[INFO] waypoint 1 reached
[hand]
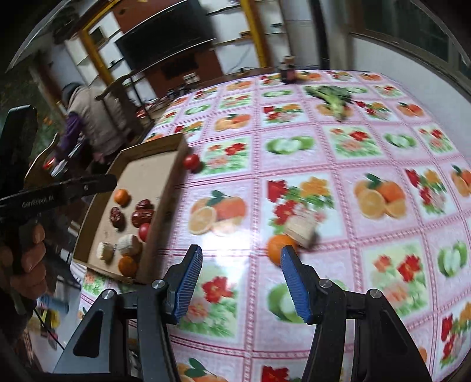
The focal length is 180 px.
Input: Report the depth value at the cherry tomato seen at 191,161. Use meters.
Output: 0.316 meters.
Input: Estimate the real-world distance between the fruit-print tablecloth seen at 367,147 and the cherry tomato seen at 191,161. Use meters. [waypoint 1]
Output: 0.321 meters.
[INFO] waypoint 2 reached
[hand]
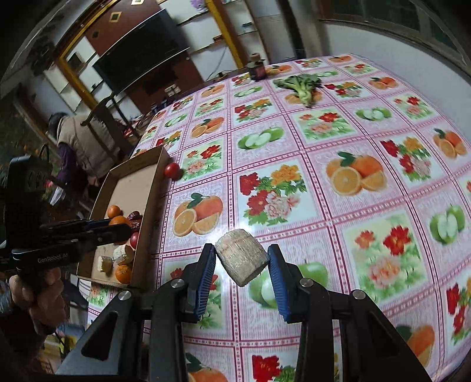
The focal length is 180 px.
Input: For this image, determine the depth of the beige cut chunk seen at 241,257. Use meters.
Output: 0.107 meters.
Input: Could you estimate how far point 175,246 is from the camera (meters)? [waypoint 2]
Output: 0.257 meters.
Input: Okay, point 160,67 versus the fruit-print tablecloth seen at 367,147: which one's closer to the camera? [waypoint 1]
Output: The fruit-print tablecloth seen at 367,147.
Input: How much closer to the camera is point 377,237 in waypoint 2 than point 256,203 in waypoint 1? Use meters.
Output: 0.092 meters.
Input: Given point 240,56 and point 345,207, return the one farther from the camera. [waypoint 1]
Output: Point 240,56.
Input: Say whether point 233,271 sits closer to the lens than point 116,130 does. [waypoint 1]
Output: Yep.
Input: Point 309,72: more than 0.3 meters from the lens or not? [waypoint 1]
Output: Yep.
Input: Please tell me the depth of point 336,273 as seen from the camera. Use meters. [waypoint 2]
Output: 0.163 meters.
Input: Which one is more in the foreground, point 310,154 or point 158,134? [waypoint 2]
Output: Point 310,154.
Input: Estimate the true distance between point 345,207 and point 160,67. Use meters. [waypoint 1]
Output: 2.760 meters.
